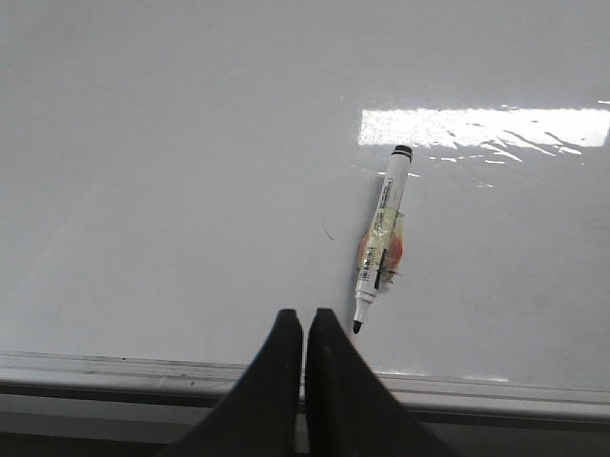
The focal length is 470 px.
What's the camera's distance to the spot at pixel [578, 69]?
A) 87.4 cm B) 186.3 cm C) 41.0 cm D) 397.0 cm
C)
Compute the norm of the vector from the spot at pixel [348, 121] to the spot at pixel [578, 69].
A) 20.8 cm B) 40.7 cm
A)
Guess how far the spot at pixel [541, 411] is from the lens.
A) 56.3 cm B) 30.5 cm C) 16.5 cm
B)
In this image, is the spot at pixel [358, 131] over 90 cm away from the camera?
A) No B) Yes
A)
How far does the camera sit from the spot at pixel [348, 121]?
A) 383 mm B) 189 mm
A)
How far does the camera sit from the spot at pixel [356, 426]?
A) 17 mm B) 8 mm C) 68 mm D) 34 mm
C)
